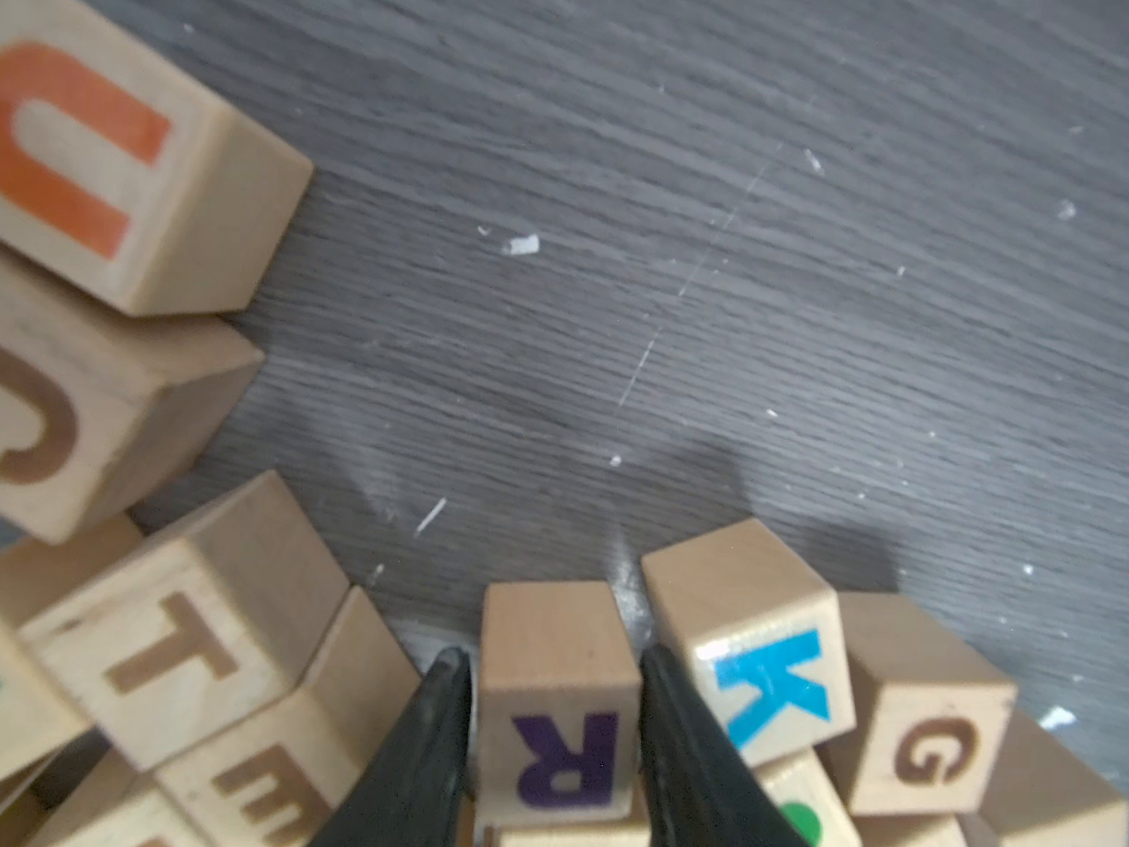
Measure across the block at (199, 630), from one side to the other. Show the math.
Physical size ~ 3.0 cm
Opposite edges: (143, 544), (253, 712)
Size in pixels = sqrt((253 - 143)**2 + (712 - 544)**2) = 201 px
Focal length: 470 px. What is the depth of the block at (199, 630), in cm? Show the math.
Distance = focal length * physical size / size in pixels = 470 * 3.0 / 201 = 7.0 cm
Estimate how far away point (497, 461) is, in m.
0.10
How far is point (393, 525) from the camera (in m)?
0.10
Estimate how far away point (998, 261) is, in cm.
10.3
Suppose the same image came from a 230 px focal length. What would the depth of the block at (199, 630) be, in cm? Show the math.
Distance = focal length * physical size / size in pixels = 230 * 3.0 / 201 = 3.4 cm
